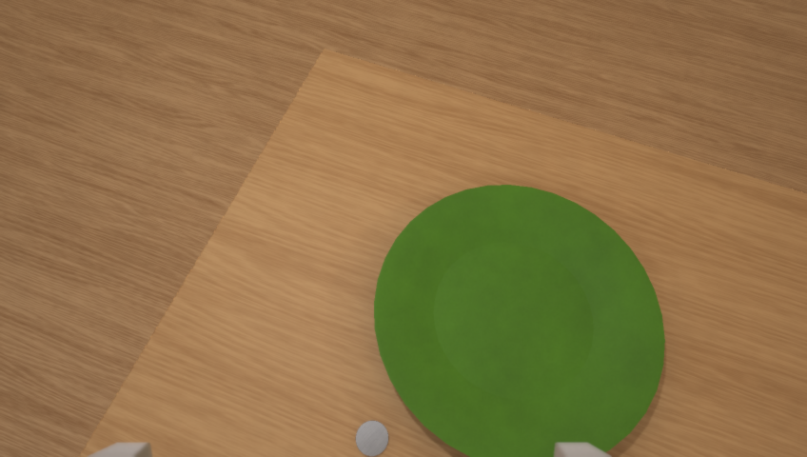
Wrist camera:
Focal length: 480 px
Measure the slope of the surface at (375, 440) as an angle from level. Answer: ~0 degrees.
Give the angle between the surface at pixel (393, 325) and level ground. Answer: ~22 degrees.
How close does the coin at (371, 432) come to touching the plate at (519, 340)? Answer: ~2.9 centimetres.
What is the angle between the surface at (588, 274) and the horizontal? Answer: ~18 degrees.
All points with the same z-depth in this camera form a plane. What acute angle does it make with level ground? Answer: ~26 degrees.
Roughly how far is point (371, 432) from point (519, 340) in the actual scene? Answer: ~14.2 centimetres.
